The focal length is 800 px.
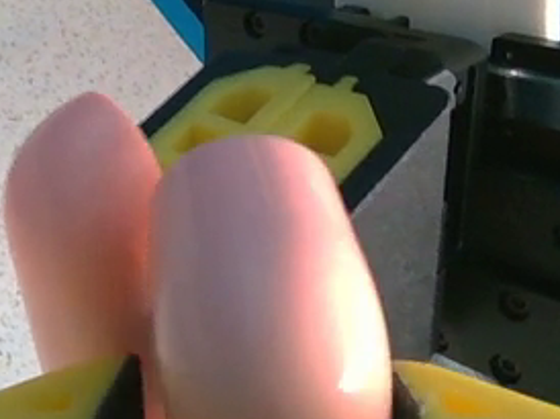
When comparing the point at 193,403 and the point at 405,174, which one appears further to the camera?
the point at 405,174

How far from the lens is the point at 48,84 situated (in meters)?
0.479

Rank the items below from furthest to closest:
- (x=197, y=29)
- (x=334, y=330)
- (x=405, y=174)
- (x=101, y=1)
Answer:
(x=197, y=29) → (x=101, y=1) → (x=405, y=174) → (x=334, y=330)

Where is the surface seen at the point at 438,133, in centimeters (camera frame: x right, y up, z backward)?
(2.6, 1.3, -13.1)

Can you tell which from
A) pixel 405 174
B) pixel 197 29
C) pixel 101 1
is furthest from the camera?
pixel 197 29

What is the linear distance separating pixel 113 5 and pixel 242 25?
43.8 cm

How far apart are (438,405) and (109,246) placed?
0.124 feet

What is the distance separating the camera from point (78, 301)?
0.090 meters

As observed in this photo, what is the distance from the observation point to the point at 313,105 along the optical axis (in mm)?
139

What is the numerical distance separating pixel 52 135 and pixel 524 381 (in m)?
0.112

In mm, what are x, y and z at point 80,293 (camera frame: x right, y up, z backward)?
(-22, -9, -89)

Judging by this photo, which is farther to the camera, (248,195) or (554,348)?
(554,348)

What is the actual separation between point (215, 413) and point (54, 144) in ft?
0.125

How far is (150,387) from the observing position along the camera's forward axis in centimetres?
9.8

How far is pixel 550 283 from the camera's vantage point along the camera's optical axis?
15.6 cm

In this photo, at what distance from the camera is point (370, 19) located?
166 mm

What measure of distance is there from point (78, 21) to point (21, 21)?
57 mm

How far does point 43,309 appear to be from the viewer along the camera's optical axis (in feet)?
0.303

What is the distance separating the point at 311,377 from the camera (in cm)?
6.9

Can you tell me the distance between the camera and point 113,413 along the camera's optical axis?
0.083 meters

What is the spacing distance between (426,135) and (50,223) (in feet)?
0.212

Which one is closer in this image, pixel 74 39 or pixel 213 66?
pixel 213 66

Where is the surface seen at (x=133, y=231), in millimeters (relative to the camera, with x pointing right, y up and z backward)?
(-16, -2, -88)
